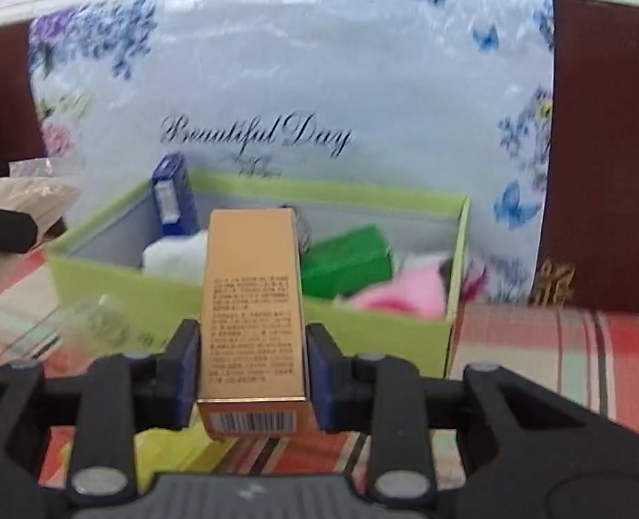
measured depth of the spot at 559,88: 33cm
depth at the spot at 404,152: 39cm
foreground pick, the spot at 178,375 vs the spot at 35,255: the spot at 178,375
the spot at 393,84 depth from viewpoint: 37cm
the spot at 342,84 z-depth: 38cm
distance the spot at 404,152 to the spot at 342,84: 7cm
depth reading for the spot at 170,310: 31cm
